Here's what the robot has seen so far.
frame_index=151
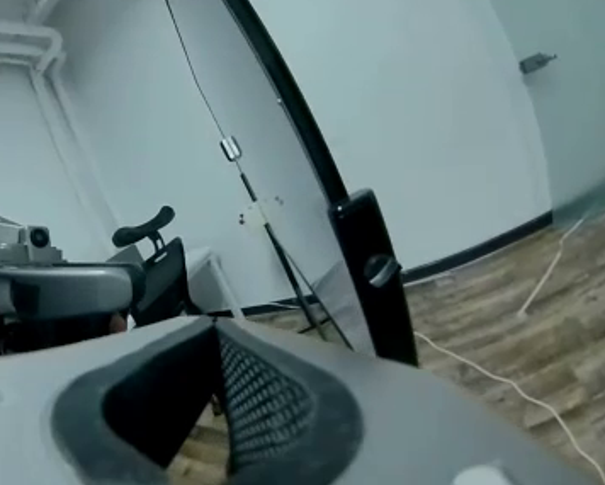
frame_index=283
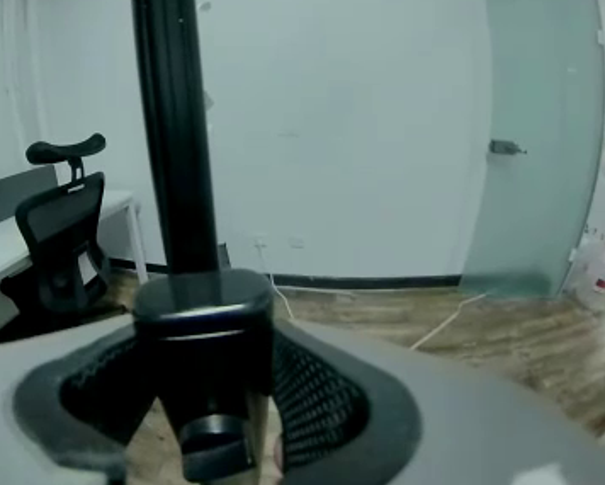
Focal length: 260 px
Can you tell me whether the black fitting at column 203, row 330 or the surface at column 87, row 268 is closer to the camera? The black fitting at column 203, row 330 is closer.
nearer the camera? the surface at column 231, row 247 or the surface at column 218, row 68 Closer: the surface at column 218, row 68
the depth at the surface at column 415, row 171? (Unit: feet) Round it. Close to 5 feet.
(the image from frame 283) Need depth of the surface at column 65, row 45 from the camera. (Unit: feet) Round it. It's 3 feet away.
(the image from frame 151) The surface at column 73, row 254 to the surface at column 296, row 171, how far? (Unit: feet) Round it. I get 6 feet.
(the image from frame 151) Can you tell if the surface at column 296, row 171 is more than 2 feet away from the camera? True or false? True
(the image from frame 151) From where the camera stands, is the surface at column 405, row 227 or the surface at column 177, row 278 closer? The surface at column 177, row 278 is closer to the camera.
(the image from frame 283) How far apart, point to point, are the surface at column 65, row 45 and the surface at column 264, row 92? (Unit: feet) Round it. 5 feet or so.
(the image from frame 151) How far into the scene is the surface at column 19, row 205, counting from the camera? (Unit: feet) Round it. It's about 3 feet away.
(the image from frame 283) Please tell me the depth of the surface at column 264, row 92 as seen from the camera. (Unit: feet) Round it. Looks like 4 feet.
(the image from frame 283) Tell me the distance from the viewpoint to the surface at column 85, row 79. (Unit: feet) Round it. About 3 feet from the camera.
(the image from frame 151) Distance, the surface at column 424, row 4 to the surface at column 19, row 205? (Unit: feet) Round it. Close to 9 feet.
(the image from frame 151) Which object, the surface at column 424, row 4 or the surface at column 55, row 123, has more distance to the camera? The farther one is the surface at column 55, row 123.
